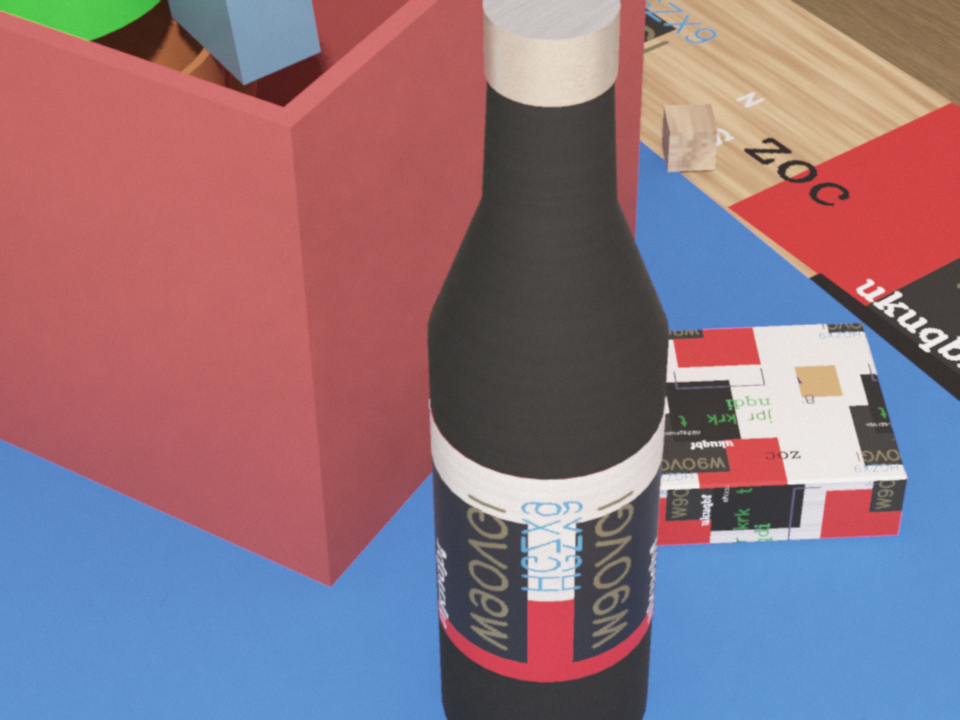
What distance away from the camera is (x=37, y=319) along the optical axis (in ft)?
2.095

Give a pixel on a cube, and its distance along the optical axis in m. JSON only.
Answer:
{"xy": [689, 137], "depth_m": 0.790}

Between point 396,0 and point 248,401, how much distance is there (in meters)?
0.207

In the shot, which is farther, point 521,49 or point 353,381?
point 353,381

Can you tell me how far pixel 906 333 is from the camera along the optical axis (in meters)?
0.729

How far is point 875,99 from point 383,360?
308mm

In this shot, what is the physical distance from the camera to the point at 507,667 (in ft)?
1.828

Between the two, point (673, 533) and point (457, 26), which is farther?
point (673, 533)

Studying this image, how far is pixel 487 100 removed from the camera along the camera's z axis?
46.9cm

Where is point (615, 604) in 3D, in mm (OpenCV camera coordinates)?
(35, 64, 546)

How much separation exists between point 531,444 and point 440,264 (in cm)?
14.0

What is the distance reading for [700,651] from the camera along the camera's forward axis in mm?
618

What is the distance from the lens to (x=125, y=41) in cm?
73.5

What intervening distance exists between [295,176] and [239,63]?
129 mm

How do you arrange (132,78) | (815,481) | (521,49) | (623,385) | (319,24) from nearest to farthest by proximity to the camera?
(521,49)
(623,385)
(132,78)
(815,481)
(319,24)

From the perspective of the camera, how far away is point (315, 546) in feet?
2.069

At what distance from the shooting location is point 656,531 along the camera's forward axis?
55.2 cm

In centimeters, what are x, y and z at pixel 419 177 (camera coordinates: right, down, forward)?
(-1.7, -5.2, 59.9)
